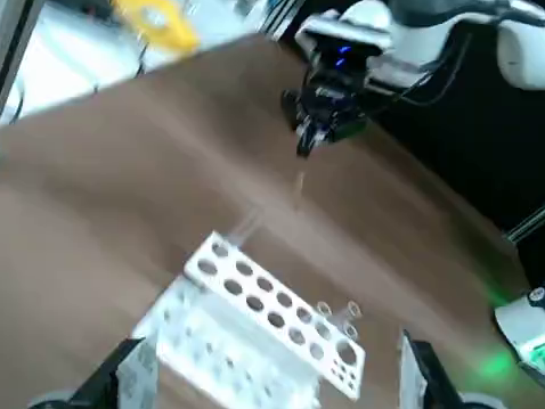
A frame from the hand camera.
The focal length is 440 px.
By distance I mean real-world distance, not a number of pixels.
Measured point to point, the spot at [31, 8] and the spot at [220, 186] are 16 inches apart.
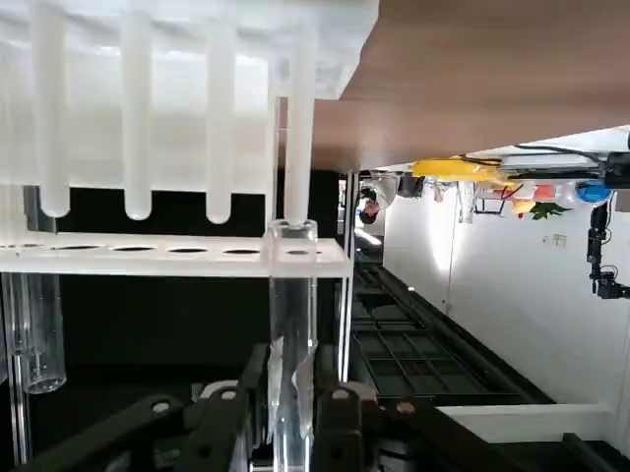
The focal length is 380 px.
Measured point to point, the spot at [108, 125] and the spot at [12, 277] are 3 inches apart.
